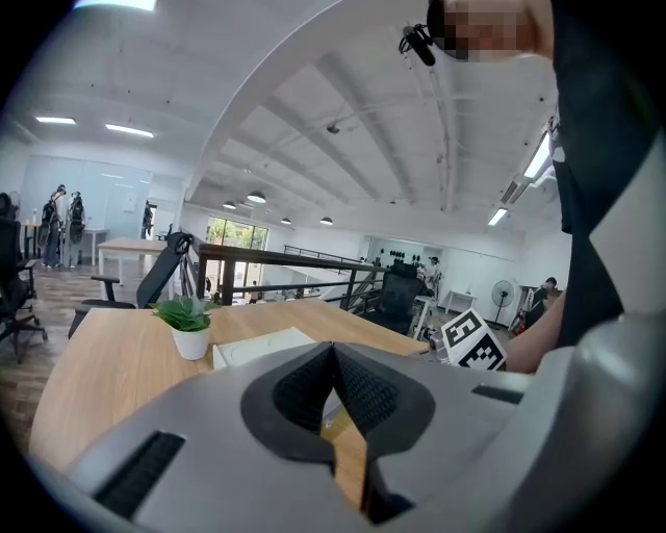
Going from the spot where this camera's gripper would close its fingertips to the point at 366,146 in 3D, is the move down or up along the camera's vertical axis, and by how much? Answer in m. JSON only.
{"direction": "up", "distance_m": 2.823}

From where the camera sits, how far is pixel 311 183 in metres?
5.017

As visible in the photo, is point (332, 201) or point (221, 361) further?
point (332, 201)

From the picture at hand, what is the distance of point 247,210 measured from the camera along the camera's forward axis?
5644 millimetres

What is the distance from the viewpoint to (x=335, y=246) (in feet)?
19.620

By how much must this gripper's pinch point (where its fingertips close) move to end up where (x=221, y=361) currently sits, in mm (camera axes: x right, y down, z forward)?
(-243, 147, 153)

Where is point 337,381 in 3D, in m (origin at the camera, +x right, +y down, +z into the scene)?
(0.004, 0.078, 0.094)

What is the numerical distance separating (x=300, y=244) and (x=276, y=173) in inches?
108.89

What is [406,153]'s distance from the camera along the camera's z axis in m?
2.900

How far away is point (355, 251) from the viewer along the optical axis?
566.2 cm

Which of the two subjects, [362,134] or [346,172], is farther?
[346,172]

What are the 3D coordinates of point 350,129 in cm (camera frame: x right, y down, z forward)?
(36.0, -281.3, 260.0)

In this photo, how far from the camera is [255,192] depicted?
355.8cm

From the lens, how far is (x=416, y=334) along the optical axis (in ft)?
7.093

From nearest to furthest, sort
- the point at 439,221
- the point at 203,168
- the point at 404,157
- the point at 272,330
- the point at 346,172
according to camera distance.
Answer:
1. the point at 272,330
2. the point at 203,168
3. the point at 404,157
4. the point at 346,172
5. the point at 439,221

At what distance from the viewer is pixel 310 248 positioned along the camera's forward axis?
618.3 cm

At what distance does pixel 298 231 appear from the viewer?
6.235 meters

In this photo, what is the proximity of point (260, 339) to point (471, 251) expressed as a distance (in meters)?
5.972

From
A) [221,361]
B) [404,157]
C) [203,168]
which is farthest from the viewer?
[404,157]

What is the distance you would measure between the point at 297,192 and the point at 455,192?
17.097 ft

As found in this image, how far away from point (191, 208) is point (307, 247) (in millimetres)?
4477

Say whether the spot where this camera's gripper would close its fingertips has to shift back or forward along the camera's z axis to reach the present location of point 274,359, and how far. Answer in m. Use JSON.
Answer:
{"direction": "back", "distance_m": 0.034}

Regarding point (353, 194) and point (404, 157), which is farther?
point (353, 194)

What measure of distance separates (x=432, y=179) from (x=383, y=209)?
86.06 inches

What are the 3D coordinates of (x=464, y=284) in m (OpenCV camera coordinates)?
(4.239, 0.560, 4.178)

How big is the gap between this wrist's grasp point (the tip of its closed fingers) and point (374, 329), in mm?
749

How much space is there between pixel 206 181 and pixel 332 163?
4497 mm
